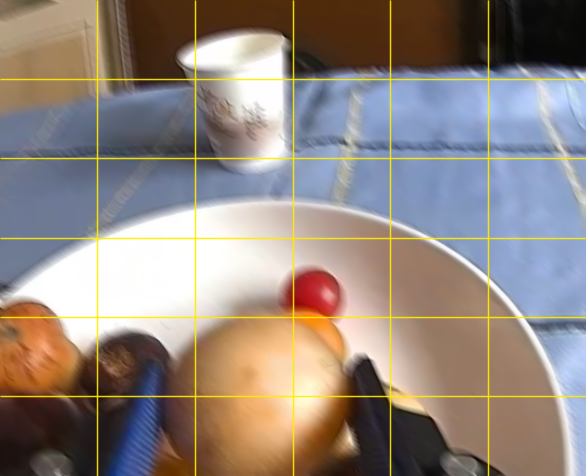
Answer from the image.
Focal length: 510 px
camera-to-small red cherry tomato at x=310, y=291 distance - 9 inches.
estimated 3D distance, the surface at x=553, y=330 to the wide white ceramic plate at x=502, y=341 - 2 inches.
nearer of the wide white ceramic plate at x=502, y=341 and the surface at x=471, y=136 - The wide white ceramic plate at x=502, y=341.
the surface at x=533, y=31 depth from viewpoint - 36 inches.
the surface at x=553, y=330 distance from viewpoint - 9 inches.
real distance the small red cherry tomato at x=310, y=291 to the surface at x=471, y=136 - 8 inches.
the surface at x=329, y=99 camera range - 16 inches.
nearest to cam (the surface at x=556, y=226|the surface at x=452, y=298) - The surface at x=452, y=298.
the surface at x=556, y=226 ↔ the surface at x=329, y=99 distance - 9 inches.
